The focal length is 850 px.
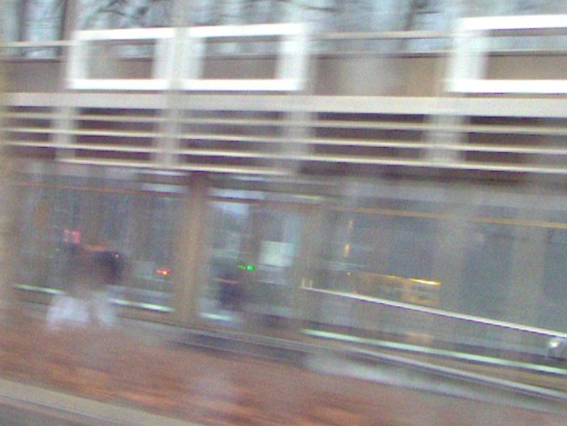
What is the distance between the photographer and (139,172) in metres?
17.9

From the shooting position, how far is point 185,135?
1545 cm

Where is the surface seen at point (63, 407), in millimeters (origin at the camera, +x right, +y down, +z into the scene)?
(-2131, 1803, 7929)

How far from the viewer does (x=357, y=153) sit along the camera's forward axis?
1507 cm

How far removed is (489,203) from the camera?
48.6ft

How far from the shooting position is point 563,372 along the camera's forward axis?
44.6 ft

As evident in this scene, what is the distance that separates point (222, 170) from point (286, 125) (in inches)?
54.2

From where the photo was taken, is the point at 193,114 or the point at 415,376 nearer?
the point at 415,376

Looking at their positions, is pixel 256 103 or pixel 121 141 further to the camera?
pixel 121 141

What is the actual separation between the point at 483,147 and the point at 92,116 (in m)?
7.57

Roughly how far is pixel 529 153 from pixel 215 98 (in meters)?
5.43

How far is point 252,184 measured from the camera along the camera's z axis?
55.1 feet

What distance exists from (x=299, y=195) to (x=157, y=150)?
3.00 meters

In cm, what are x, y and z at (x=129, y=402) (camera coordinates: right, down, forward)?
(-159, 187, 846)

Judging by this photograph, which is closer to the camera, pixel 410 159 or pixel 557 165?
pixel 557 165

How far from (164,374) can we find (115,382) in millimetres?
661

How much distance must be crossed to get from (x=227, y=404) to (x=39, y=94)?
33.1 feet

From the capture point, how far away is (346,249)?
23495 mm

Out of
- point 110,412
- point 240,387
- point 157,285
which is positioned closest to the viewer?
point 110,412

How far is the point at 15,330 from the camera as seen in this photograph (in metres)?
10.2

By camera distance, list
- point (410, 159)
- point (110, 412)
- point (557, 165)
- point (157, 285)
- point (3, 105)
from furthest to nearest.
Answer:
point (157, 285) > point (410, 159) > point (557, 165) > point (3, 105) > point (110, 412)

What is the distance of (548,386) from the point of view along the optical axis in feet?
44.0

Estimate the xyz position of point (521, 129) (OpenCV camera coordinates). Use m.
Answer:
(3.48, -1.16, 13.00)
